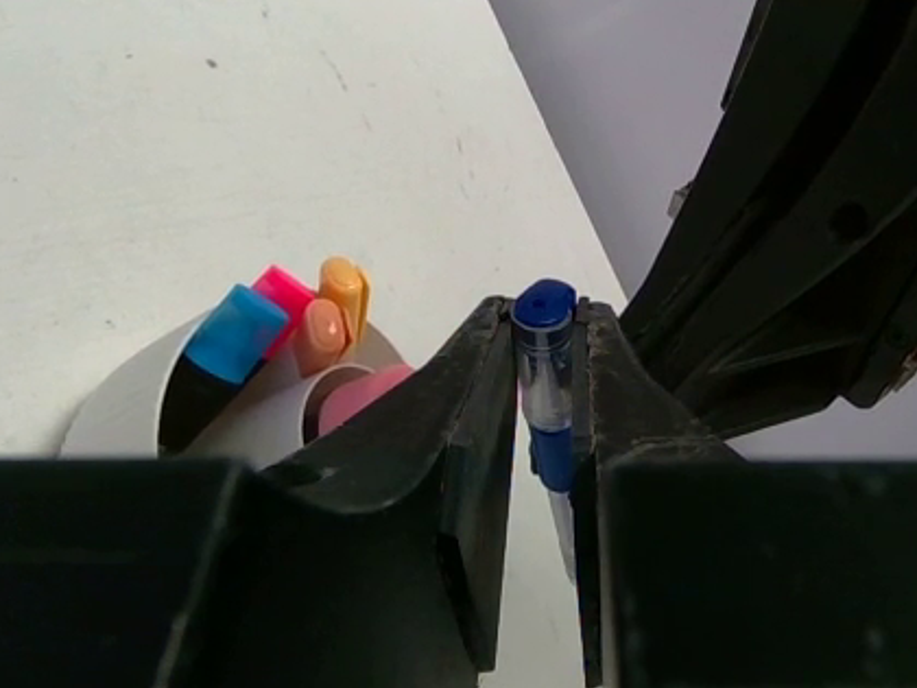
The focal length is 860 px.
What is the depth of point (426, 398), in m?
0.098
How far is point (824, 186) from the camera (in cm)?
17.3
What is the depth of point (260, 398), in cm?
34.7
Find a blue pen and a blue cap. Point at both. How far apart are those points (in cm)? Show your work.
Blue pen: at (542, 315), depth ~ 13.9 cm
Blue cap: at (232, 341), depth ~ 32.9 cm
Offset in the image plane ~ 13.1 cm
Depth offset = 32.9 - 13.9 = 19.0 cm
Straight-line distance = sqrt(offset in the image plane**2 + depth offset**2) = sqrt(13.1**2 + 19.0**2) = 23.1 cm
